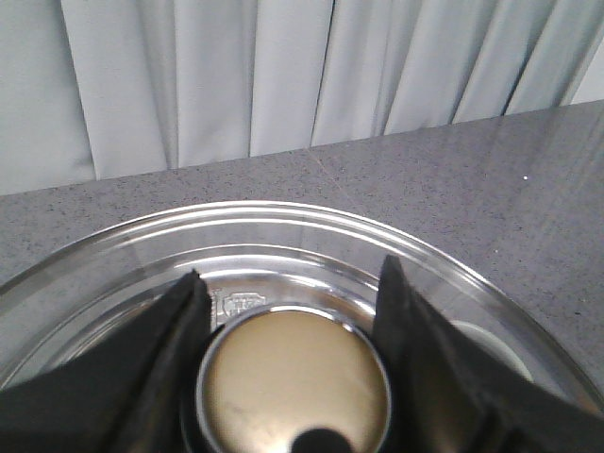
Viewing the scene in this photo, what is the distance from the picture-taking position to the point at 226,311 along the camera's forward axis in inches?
7.93

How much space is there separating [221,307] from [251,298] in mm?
14

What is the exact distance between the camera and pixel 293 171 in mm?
604

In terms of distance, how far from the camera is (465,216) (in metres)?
0.563

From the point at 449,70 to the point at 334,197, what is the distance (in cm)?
28.6

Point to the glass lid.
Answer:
[284,236]

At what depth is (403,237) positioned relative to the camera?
206mm

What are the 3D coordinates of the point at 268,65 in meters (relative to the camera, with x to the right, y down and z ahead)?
(-0.041, -0.165, 0.547)

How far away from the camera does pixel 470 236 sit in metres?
0.533

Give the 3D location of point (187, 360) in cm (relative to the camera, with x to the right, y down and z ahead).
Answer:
(-2.4, 3.2, 9.7)

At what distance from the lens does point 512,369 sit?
81mm

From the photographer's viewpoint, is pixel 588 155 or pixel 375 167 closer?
pixel 375 167

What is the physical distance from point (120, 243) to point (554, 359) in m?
0.173

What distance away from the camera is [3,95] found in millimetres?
441

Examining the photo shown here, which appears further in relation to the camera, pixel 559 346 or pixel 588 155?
pixel 588 155

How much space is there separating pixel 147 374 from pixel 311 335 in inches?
1.42

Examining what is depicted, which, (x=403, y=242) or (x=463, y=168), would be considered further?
(x=463, y=168)

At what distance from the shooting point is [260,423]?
3.35 inches
